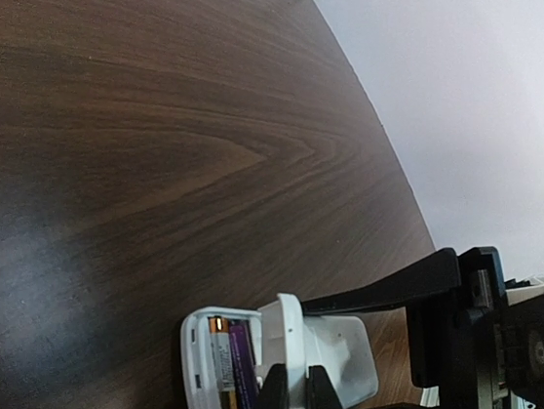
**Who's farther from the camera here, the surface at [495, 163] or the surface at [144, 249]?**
the surface at [495, 163]

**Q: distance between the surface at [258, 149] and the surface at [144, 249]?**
4.4 inches

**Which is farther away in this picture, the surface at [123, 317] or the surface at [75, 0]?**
the surface at [75, 0]

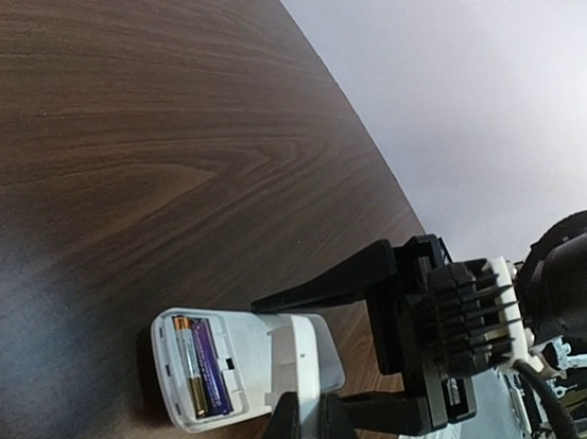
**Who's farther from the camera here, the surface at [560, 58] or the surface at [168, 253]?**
the surface at [560, 58]

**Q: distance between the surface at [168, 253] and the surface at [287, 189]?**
6.0 inches

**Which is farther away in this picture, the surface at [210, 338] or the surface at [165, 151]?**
the surface at [165, 151]

